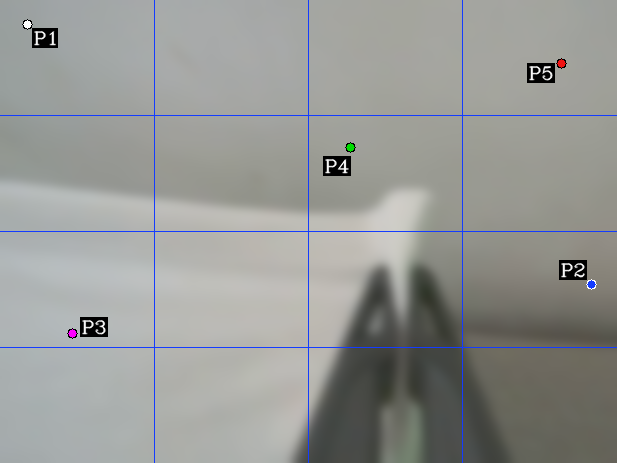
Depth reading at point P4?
~240 millimeters

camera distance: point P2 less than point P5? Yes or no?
no

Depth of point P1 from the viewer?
~237 millimeters

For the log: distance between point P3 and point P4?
~158 millimeters

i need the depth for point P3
~218 millimeters

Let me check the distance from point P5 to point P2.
~188 millimeters

